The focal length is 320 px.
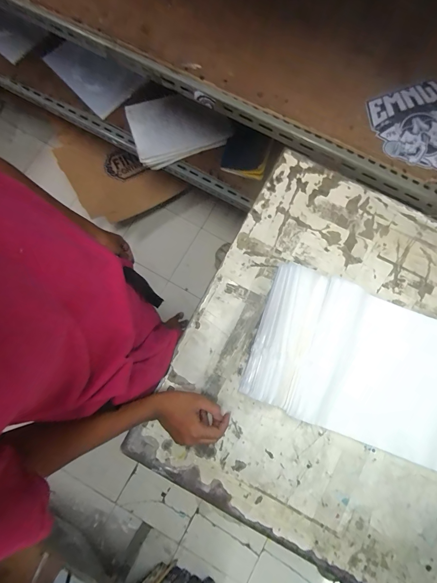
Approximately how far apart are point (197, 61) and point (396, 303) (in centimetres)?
66.8

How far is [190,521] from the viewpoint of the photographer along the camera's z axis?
1276 mm

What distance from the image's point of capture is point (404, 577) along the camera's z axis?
0.55 metres

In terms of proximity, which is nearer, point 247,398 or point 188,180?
point 247,398

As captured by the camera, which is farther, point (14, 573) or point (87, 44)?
point (14, 573)

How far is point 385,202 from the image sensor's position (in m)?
0.69

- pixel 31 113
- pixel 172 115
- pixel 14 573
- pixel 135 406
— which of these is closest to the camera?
pixel 135 406

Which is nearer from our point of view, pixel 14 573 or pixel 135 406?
pixel 135 406

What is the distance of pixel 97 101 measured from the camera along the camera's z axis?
116.0 centimetres

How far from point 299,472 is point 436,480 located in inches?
10.00

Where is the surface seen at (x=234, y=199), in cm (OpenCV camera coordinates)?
(5.5, -31.9, 108.9)

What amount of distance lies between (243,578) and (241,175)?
5.016 feet

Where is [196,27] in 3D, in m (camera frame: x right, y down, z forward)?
(-0.048, -0.579, 0.692)

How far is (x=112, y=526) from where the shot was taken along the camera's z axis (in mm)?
1236

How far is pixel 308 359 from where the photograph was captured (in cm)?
55.9

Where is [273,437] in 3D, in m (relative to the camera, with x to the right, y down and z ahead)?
(0.104, 0.275, 0.592)

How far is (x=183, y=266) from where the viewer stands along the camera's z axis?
4.984 ft

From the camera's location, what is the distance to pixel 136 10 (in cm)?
70.5

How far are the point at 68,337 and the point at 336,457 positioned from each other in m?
0.53

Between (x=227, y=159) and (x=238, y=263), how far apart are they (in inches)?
22.56

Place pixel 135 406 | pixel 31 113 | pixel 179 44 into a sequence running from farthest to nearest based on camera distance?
pixel 31 113
pixel 179 44
pixel 135 406

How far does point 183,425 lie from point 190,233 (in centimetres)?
112.3

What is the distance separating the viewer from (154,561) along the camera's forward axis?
3.949 feet
